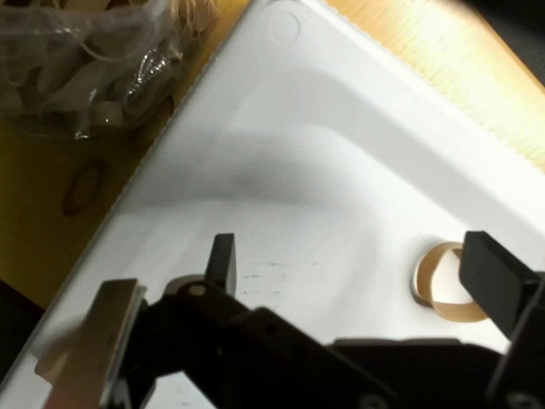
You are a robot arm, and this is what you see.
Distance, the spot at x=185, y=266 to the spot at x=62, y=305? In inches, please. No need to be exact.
3
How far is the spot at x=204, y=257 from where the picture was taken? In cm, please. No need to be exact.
23
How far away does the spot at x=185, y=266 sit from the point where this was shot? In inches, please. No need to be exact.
9
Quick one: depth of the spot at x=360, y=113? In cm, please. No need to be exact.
20
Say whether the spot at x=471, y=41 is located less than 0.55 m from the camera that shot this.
yes
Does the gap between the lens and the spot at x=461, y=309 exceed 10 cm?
yes
